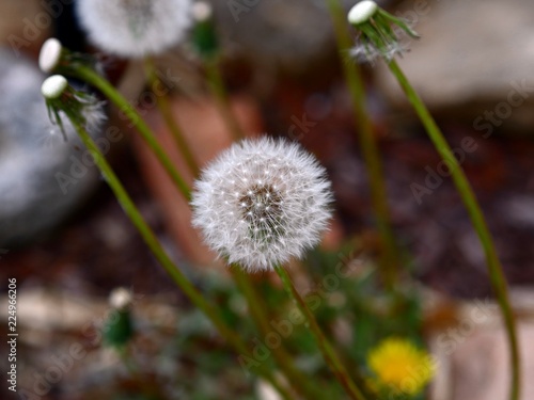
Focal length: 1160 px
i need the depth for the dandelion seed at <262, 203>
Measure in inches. 14.5 in, roughly.
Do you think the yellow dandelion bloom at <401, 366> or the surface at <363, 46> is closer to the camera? The surface at <363, 46> is in front.
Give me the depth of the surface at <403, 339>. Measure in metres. I'd estimate 0.556 m.
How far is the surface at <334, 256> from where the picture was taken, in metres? The camera is 0.586 m from the surface at <334, 256>.
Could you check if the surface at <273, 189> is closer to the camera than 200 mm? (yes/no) No
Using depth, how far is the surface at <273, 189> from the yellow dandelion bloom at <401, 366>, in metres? That's roughly 0.188 m.
